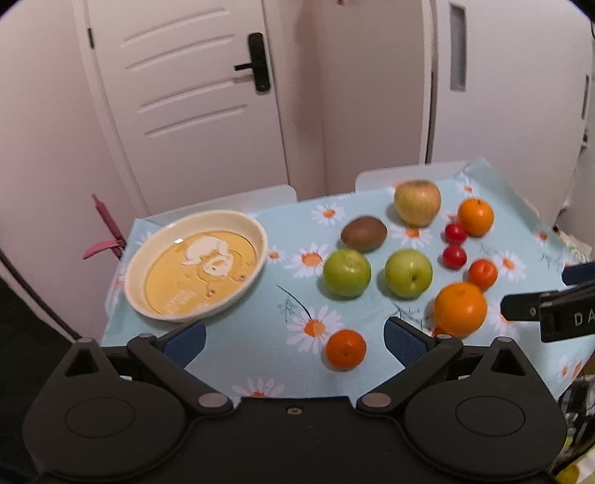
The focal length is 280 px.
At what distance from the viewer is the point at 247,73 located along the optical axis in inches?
38.01

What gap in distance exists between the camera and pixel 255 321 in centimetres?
29.1

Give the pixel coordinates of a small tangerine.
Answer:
(345, 350)

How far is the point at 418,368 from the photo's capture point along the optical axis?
2.83 inches

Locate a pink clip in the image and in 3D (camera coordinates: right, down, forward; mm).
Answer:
[110, 223], at (-388, -72, 489)

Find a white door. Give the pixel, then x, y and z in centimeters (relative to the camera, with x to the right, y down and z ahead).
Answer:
(193, 93), at (-43.0, -69.6, 97.5)

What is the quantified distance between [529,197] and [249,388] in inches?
38.69

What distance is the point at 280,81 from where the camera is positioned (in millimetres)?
1015

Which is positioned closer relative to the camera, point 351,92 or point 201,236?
point 201,236

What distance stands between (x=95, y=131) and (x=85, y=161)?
0.18 metres

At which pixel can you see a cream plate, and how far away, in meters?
(260, 231), 0.350 meters

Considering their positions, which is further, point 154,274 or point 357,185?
point 357,185

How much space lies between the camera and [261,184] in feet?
4.38

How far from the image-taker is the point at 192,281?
13.32 inches

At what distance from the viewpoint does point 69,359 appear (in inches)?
2.58

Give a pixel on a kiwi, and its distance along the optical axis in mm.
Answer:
(364,233), 334 mm

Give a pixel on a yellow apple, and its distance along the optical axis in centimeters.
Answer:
[417, 203], 34.4 centimeters

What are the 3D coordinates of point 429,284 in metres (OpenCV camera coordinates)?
(0.144, 0.029, 0.271)

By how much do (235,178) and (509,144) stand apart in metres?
1.15

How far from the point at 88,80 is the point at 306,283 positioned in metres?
1.29

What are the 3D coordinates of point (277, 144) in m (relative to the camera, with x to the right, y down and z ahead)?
(-0.078, -0.521, 1.211)

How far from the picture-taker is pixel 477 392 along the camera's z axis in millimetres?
54

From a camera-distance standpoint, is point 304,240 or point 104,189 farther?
point 104,189
